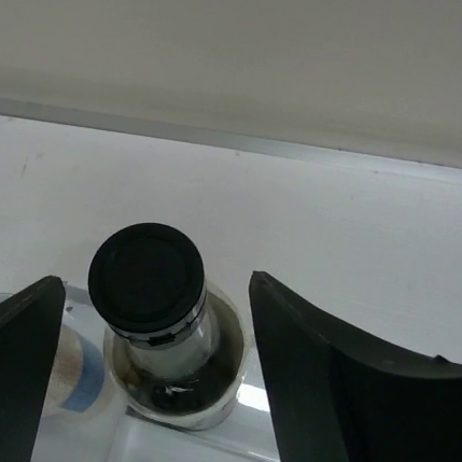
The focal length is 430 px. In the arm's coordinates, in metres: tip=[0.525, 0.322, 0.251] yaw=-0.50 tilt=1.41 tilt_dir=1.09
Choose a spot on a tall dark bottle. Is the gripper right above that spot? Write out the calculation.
Tall dark bottle: pixel (147, 277)
Going straight down, the gripper lands at: (155, 283)
Gap right in the image ≈ 0.003 m
Gap up in the image ≈ -0.011 m
Image right, in the arm's axes = (cos(yaw), sin(yaw)) = (cos(-0.50), sin(-0.50)) = (0.878, -0.479)
Image up, in the arm's axes = (-sin(yaw), cos(yaw)) = (0.479, 0.878)
Move = gap right · image right + gap up · image up = 0.003 · (0.878, -0.479) + (-0.011) · (0.479, 0.878) = (-0.003, -0.011) m
New position = tip + move = (0.525, 0.322) + (-0.003, -0.011) = (0.522, 0.311) m
Length of the move = √((-0.003)² + (-0.011)²) = 0.011 m
Lined up (within 0.02 m)? 0.011 < 0.02, so yes
